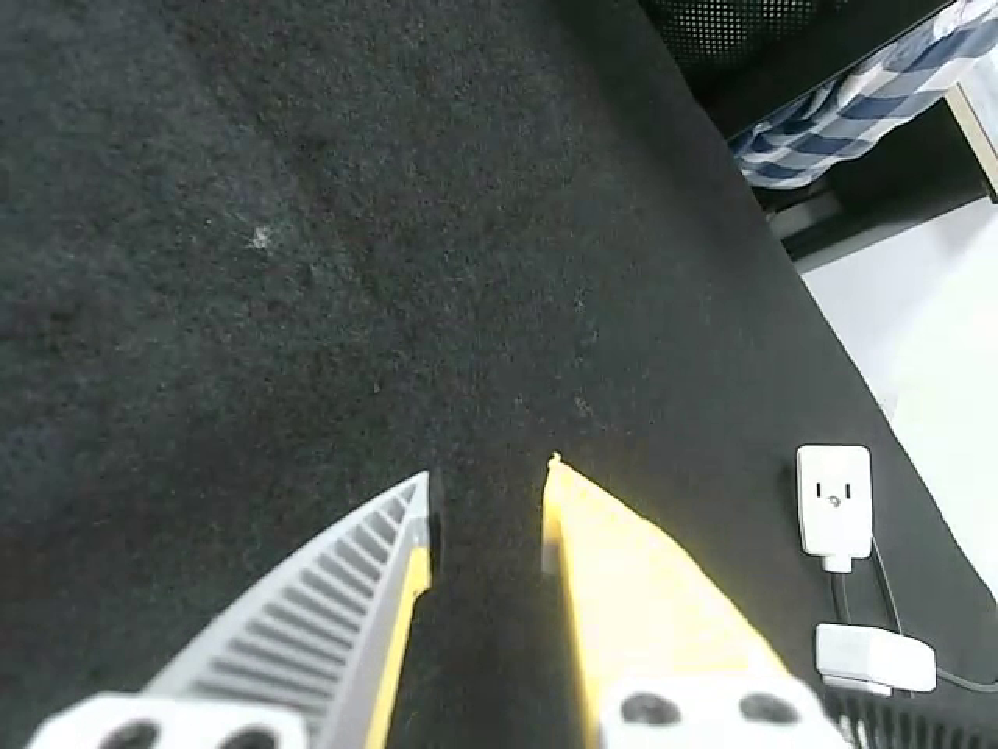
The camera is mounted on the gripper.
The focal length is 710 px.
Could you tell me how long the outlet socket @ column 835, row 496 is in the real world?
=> approx. 5.6 centimeters
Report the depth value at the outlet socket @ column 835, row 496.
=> approx. 31.2 centimeters
